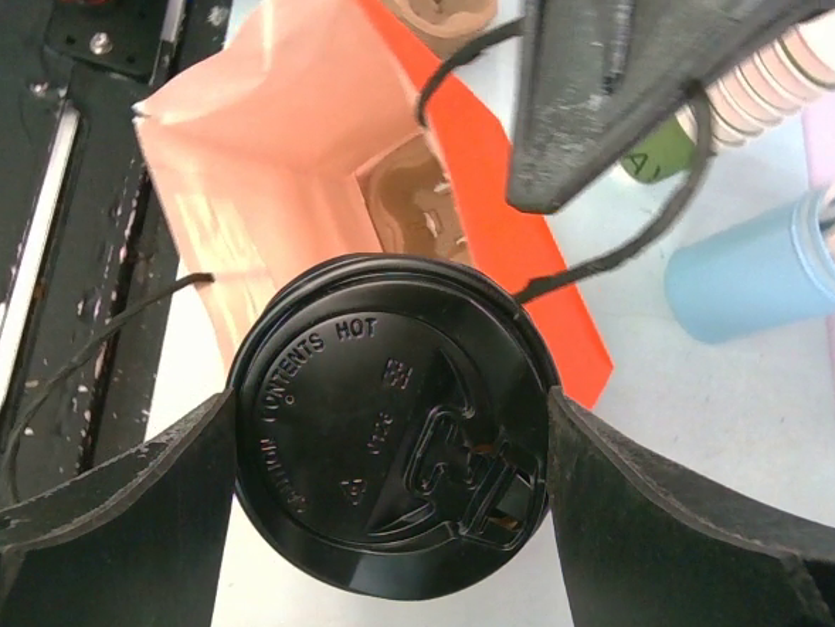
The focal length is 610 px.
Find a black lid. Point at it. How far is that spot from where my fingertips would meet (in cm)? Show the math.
Where the fingertips would meet: at (392, 407), depth ≈ 14.9 cm
Black lid: at (389, 424), depth ≈ 14.4 cm
Ahead = object depth - fingertip depth = 14.4 - 14.9 = -0.5 cm
Right of the fingertips ≈ -0.1 cm
Down from the fingertips ≈ 0.3 cm
Straight-line distance = sqrt(ahead^2 + right^2 + down^2) = sqrt((-0.5)^2 + (-0.1)^2 + 0.3^2) = 0.6 cm
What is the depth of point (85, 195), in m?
0.42
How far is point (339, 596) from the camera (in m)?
0.42
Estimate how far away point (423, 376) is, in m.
0.14
